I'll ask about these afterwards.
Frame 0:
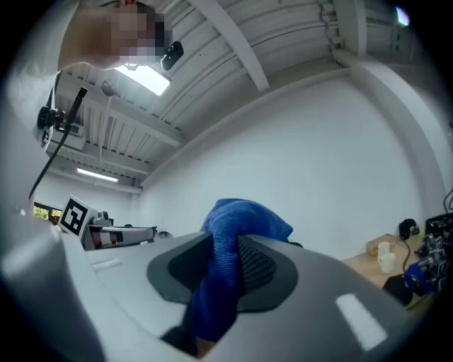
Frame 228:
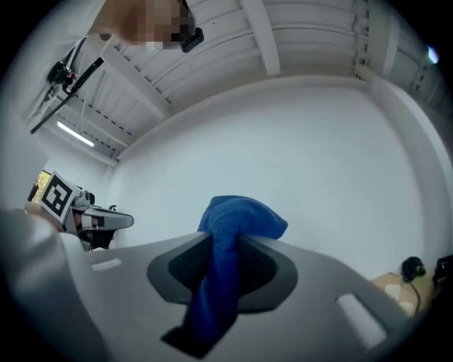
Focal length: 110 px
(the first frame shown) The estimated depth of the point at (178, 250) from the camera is 0.060 meters.
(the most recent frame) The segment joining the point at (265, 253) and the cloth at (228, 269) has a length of 0.057 meters.
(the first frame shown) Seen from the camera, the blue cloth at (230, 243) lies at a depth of 0.095 meters.
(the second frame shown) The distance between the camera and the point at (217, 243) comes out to 0.098 meters.
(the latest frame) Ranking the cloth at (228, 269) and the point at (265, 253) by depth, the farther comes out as the cloth at (228, 269).
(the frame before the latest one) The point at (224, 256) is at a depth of 0.089 meters.
